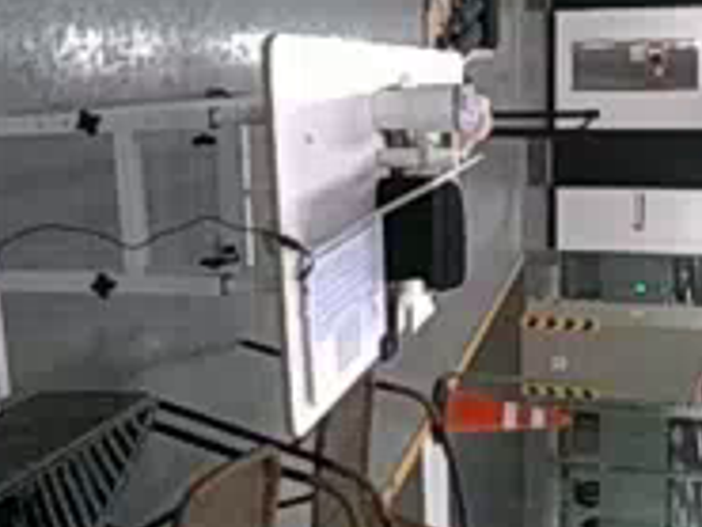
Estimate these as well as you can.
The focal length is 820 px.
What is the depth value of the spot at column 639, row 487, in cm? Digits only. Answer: 1083.6
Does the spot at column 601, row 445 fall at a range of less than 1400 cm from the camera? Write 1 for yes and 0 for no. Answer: 1
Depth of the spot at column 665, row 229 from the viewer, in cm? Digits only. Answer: 907.0
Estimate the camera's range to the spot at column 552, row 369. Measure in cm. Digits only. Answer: 779.7
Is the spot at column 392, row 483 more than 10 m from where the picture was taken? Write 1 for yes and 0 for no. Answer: 0
